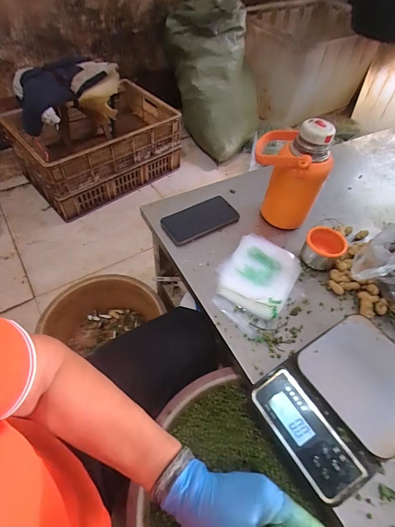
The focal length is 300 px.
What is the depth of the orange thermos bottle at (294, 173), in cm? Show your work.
Edge pixels: (294, 129), (294, 229)
Actual span parallel to the image plane: about 19.1 cm
Apparent span = 229 - 129 = 100 px
Depth = focal length * actual span / apparent span = 300 * 19.1 / 100 = 57.3 cm
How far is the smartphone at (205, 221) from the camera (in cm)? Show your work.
Edge pixels: (166, 234), (232, 206)
Actual span parallel to the image plane: about 14.6 cm
Apparent span = sqrt((232 - 166)^2 + (234 - 206)^2) = 72 px
Depth = focal length * actual span / apparent span = 300 * 14.6 / 72 = 60.8 cm
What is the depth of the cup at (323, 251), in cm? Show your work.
Edge pixels: (333, 229), (311, 268)
Actual span parallel to the image plane: about 8.4 cm
Apparent span = sqrt((333 - 311)^2 + (268 - 229)^2) = 45 px
Depth = focal length * actual span / apparent span = 300 * 8.4 / 45 = 56.0 cm
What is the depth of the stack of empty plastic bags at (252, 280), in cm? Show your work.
Edge pixels: (283, 248), (241, 330)
Actual span parallel to the image plane: about 16.2 cm
Apparent span = sqrt((283 - 241)^2 + (330 - 248)^2) = 92 px
Depth = focal length * actual span / apparent span = 300 * 16.2 / 92 = 52.8 cm
